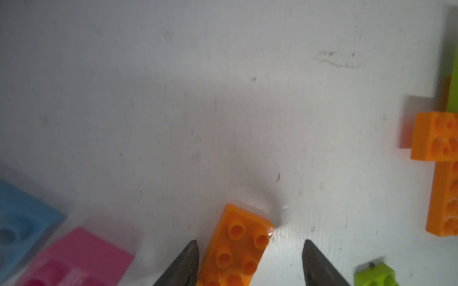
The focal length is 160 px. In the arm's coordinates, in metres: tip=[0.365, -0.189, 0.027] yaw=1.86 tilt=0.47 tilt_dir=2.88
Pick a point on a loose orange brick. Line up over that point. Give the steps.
Loose orange brick: at (237, 247)
Where the gripper would land: (240, 242)
Gap right in the image ≈ -0.003 m
Gap up in the image ≈ 0.001 m
Image right, in the arm's axes = (cos(yaw), sin(yaw)) = (cos(1.86), sin(1.86)) = (-0.285, 0.958)
Image up, in the arm's axes = (-sin(yaw), cos(yaw)) = (-0.958, -0.285)
Move = gap right × image right + gap up × image up = -0.003 × (-0.285, 0.958) + 0.001 × (-0.958, -0.285) = (0.000, -0.003) m
New position = tip + move = (0.365, -0.189) + (0.000, -0.003) = (0.365, -0.192) m
Distance to move = √(0.000² + (-0.003)²) = 0.003 m
Lined up before moving (within 0.02 m)? 0.003 < 0.02, so yes
